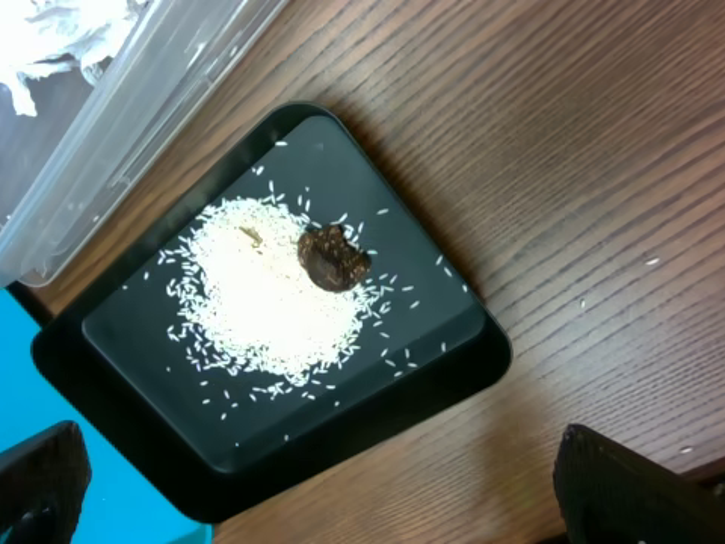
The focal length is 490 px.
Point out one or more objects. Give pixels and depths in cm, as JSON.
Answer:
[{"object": "black tray", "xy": [446, 370], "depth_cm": 31.2}]

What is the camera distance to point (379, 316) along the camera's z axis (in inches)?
12.27

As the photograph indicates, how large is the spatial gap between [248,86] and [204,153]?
4.8 cm

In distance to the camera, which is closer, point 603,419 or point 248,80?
point 248,80

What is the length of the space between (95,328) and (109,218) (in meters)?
0.089

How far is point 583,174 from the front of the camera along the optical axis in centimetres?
26.8

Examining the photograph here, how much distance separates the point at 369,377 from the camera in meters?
0.330

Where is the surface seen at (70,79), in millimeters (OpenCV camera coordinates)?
(-173, -114, 273)

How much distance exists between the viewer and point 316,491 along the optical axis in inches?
14.93

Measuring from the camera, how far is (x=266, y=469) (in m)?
0.362

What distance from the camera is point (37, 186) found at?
0.646 ft

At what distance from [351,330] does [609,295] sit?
0.152m

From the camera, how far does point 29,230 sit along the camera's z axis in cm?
22.6

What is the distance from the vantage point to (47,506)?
0.078 m

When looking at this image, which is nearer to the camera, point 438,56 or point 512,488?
point 438,56

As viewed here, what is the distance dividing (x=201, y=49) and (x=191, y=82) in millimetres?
20

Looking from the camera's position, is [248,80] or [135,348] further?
[135,348]

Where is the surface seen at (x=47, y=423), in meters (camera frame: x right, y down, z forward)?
(-0.266, 0.128, 0.389)
